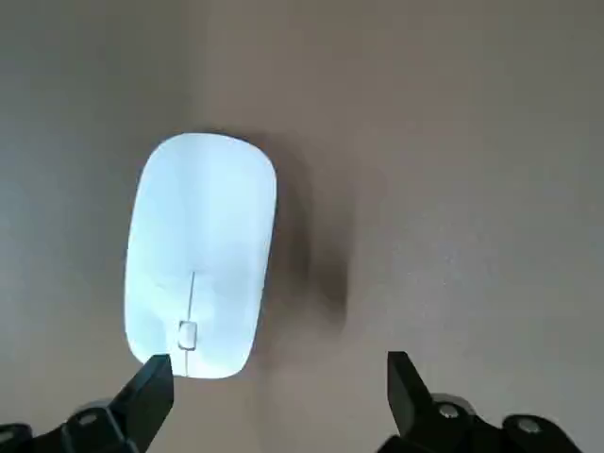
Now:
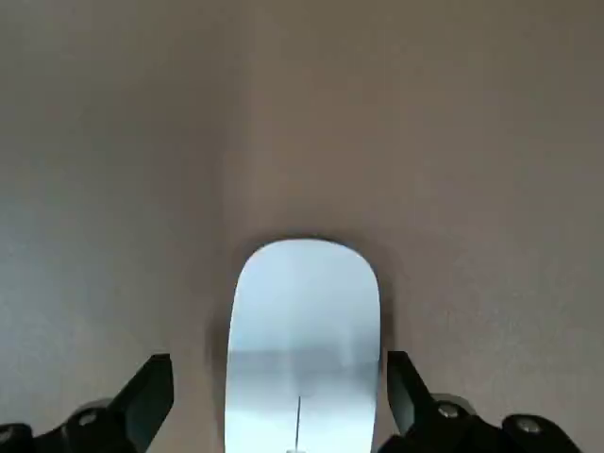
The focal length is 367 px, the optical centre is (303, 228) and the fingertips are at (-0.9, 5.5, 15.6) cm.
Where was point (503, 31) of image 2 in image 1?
out of view
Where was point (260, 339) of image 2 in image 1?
[159, 227]
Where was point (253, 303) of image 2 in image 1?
[155, 193]
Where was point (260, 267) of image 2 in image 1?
[166, 158]
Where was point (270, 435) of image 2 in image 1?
[165, 303]
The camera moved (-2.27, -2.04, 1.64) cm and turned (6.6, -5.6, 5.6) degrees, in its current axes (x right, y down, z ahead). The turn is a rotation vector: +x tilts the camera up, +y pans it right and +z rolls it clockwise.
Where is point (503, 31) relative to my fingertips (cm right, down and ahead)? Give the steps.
Match in image 1: out of view, so can't triangulate
Estimated depth ≈ 14.7 cm
Right of the camera = (x - centre x) · depth / focal length = (503 - 303) · 14.7 / 367 = 8.0 cm
Down from the camera = (y - centre y) · depth / focal length = (31 - 228) · 14.7 / 367 = -7.9 cm
From the fingertips = (right, down, depth) - fingertips = (8.0, -7.9, 14.7) - (-0.9, 5.5, 15.6) = (8.9, -13.4, -0.9) cm
Between the fingers? no
